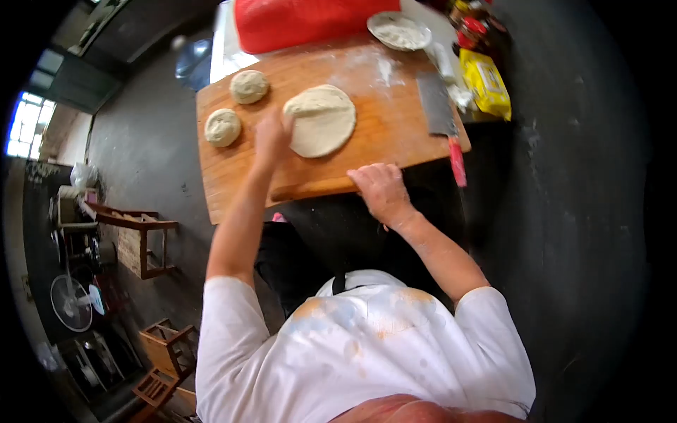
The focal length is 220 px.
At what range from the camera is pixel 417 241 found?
34.9cm

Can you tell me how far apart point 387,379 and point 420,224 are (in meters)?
0.255

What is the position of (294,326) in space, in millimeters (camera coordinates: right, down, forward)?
(-50, 160, 268)

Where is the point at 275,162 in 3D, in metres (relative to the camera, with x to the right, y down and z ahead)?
(-0.098, -0.087, 0.367)

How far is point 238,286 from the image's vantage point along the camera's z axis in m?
0.285

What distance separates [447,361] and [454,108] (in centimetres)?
53.0

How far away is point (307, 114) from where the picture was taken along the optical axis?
440mm

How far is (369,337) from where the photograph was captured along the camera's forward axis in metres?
0.232

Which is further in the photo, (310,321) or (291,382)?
(310,321)

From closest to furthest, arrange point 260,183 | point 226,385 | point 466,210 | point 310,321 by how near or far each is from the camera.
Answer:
point 226,385 < point 310,321 < point 260,183 < point 466,210

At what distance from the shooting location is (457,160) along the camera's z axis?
1.357ft

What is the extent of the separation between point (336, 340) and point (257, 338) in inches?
4.17

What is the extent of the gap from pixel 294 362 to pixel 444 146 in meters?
0.501

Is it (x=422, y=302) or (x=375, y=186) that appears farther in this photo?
(x=375, y=186)

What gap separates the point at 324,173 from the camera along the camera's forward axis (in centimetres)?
46.6

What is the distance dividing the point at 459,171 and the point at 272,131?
39.7 cm

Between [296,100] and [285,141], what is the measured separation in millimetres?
144

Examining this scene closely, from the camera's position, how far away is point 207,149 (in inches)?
18.86

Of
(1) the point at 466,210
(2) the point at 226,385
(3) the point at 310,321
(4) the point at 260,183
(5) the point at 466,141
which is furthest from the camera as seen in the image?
(1) the point at 466,210

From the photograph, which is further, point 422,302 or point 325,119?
point 325,119

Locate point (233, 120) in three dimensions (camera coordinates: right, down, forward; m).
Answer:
(-0.236, -0.222, 0.451)

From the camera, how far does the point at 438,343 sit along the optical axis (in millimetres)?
196

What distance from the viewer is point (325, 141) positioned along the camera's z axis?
0.449 metres
